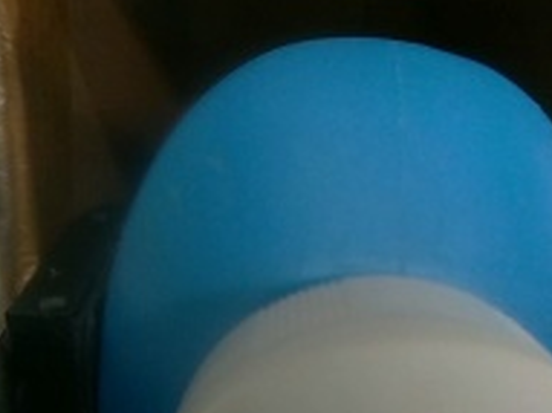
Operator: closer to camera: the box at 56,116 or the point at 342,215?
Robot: the point at 342,215
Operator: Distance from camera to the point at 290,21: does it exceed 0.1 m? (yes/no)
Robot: yes
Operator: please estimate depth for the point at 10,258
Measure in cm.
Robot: 7.2 cm
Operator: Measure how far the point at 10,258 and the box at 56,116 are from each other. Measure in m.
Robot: 0.032 m
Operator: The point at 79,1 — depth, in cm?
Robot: 10.7 cm
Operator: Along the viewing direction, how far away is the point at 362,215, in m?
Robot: 0.071 m
